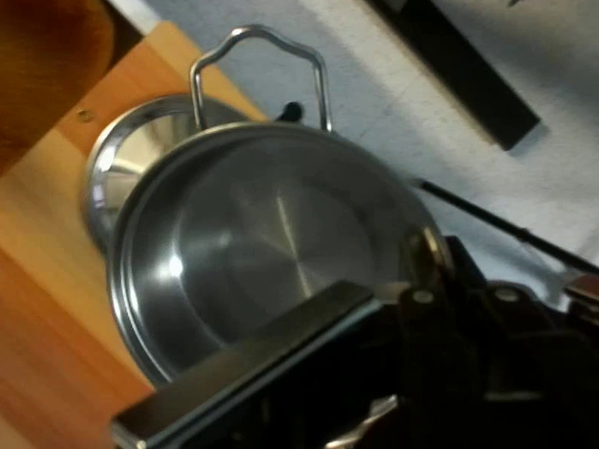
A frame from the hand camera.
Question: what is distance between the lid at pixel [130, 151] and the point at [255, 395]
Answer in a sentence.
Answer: distance from the lid at pixel [130, 151] to the point at [255, 395] is roughly 0.206 metres

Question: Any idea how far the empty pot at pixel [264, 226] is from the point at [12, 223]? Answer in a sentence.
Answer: The distance of the empty pot at pixel [264, 226] from the point at [12, 223] is about 0.161 metres.

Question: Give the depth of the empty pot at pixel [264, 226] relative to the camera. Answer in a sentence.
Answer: The empty pot at pixel [264, 226] lies at roughly 0.183 metres from the camera.

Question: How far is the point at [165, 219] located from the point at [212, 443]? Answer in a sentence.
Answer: The straight-line distance between the point at [165, 219] and the point at [212, 443] is 0.106 metres.

